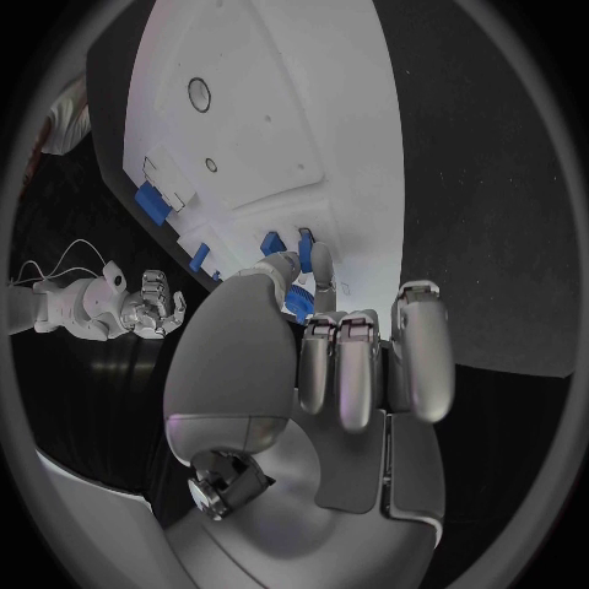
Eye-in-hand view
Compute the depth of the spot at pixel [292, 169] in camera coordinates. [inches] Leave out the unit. 3.9
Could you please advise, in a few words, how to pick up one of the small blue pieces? Grip it gently by its sides.
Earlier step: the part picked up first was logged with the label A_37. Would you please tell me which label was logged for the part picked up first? The part picked up first was logged with the label A_37.
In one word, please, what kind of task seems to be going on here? Manipulation
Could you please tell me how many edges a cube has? Twelve edges
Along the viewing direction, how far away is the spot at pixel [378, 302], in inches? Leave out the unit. 7.0
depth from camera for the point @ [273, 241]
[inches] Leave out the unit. 5.8
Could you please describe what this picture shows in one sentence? A wide, round-edged view from a robot's wrist shows its grey, metallic-looking fingers near a white surface with several blue pieces on it, with another robot hand off to the left.
